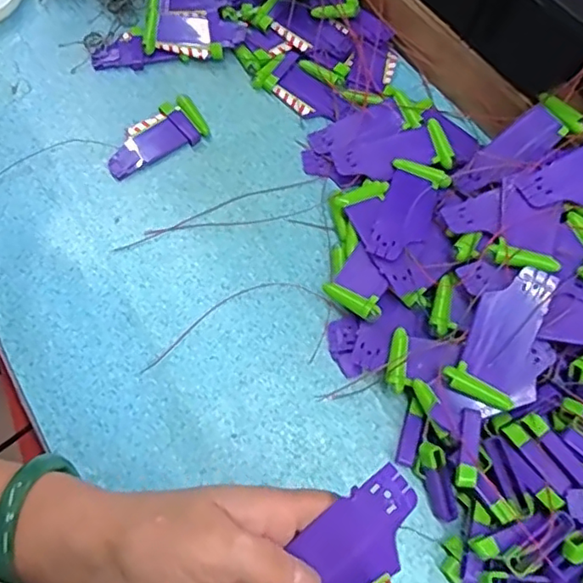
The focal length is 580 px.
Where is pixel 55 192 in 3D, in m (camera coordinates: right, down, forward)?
(-0.197, -0.083, 0.456)

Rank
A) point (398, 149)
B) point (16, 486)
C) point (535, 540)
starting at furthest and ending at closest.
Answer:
point (398, 149) > point (535, 540) > point (16, 486)

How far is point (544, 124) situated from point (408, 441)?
24.1 cm

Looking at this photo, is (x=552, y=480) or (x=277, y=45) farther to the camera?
(x=277, y=45)

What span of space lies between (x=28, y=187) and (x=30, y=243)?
53 millimetres

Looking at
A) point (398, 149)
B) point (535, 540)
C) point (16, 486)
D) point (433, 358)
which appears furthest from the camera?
point (398, 149)

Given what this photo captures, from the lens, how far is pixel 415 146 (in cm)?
46.6

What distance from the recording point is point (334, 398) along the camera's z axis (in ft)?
1.382

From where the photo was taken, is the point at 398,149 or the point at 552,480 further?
the point at 398,149

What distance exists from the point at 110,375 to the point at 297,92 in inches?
11.14

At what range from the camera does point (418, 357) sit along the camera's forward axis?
1.353 feet

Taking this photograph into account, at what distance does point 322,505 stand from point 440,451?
0.117 m

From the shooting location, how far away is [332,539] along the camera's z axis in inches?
11.79

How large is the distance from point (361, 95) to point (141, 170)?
0.649 feet

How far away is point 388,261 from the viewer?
419 millimetres

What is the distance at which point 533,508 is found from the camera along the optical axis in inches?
15.06

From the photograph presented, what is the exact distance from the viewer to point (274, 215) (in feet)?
1.523

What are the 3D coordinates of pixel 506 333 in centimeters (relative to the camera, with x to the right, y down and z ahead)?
(13.2, 2.4, 38.9)

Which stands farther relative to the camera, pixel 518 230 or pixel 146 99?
pixel 146 99

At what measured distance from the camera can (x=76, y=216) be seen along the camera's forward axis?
451mm

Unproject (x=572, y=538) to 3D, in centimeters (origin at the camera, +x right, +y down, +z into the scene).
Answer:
(15.5, 13.6, 36.9)

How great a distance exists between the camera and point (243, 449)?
40.8 cm

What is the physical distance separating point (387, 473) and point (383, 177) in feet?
0.776
